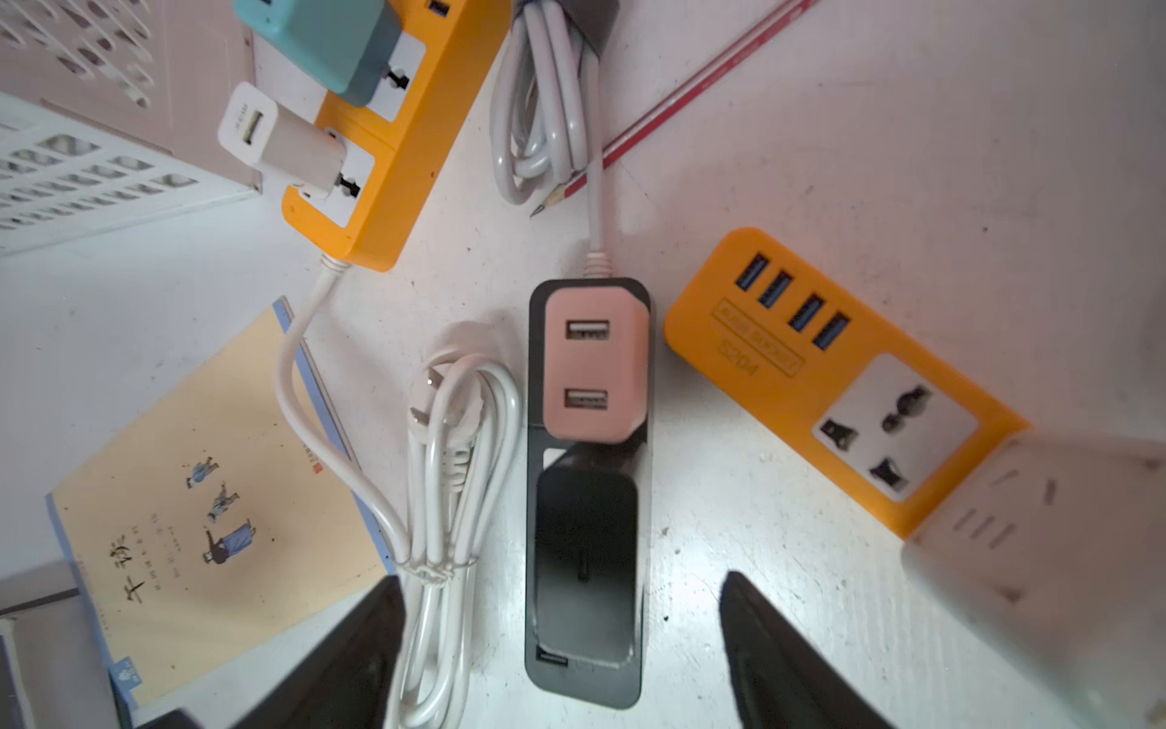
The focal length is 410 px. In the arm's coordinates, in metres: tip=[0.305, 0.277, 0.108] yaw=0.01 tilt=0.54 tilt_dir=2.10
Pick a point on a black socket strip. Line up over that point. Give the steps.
Black socket strip: pixel (586, 678)
Spot straight below the gripper: (628, 482)
Gap right in the picture ≈ -0.012 m
Gap up in the picture ≈ -0.066 m
Picture right, in the arm's axes = (cos(yaw), sin(yaw)) = (cos(0.01), sin(0.01)) = (1.000, 0.010)
Picture up, in the arm's axes = (-sin(yaw), cos(yaw)) = (-0.010, 1.000)
Move = gap right × picture right + gap up × picture up = -0.012 × (1.000, 0.010) + (-0.066) × (-0.010, 1.000) = (-0.011, -0.066) m
Goal = tip + move = (0.305, 0.277) + (-0.011, -0.066) = (0.294, 0.211) m
Length of the move = √((-0.011)² + (-0.066)²) = 0.067 m
Already lined up (within 0.02 m)? 0.067 ≥ 0.02, so no
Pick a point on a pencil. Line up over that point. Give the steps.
Pencil: pixel (694, 82)
Spot straight below the gripper: (628, 482)
Gap right in the picture ≈ 0.029 m
Gap up in the picture ≈ 0.164 m
Picture right, in the arm's axes = (cos(yaw), sin(yaw)) = (cos(0.01), sin(0.01)) = (1.000, 0.010)
Picture up, in the arm's axes = (-sin(yaw), cos(yaw)) = (-0.010, 1.000)
Move = gap right × picture right + gap up × picture up = 0.029 × (1.000, 0.010) + 0.164 × (-0.010, 1.000) = (0.027, 0.164) m
Goal = tip + move = (0.305, 0.277) + (0.027, 0.164) = (0.332, 0.441) m
Length of the move = √(0.027² + 0.164²) = 0.166 m
Already lined up (within 0.02 m)? 0.166 ≥ 0.02, so no
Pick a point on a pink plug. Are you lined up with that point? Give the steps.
Pink plug: pixel (596, 372)
Spot straight below the gripper: (628, 482)
Gap right in the picture ≈ 0.000 m
Gap up in the picture ≈ 0.049 m
Picture right, in the arm's axes = (cos(yaw), sin(yaw)) = (cos(0.01), sin(0.01)) = (1.000, 0.010)
Picture up, in the arm's axes = (-sin(yaw), cos(yaw)) = (-0.010, 1.000)
Move = gap right × picture right + gap up × picture up = 0.000 × (1.000, 0.010) + 0.049 × (-0.010, 1.000) = (0.000, 0.049) m
Goal = tip + move = (0.305, 0.277) + (0.000, 0.049) = (0.305, 0.326) m
Length of the move = √(0.000² + 0.049²) = 0.049 m
Lined up (within 0.02 m)? 0.049 ≥ 0.02, so no
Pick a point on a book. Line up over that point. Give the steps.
Book: pixel (208, 505)
Spot straight below the gripper: (628, 482)
Gap right in the picture ≈ -0.265 m
Gap up in the picture ≈ -0.033 m
Picture right, in the arm's axes = (cos(yaw), sin(yaw)) = (cos(0.01), sin(0.01)) = (1.000, 0.010)
Picture up, in the arm's axes = (-sin(yaw), cos(yaw)) = (-0.010, 1.000)
Move = gap right × picture right + gap up × picture up = -0.265 × (1.000, 0.010) + (-0.033) × (-0.010, 1.000) = (-0.265, -0.036) m
Goal = tip + move = (0.305, 0.277) + (-0.265, -0.036) = (0.040, 0.241) m
Length of the move = √((-0.265)² + (-0.036)²) = 0.267 m
Already lined up (within 0.02 m)? 0.267 ≥ 0.02, so no
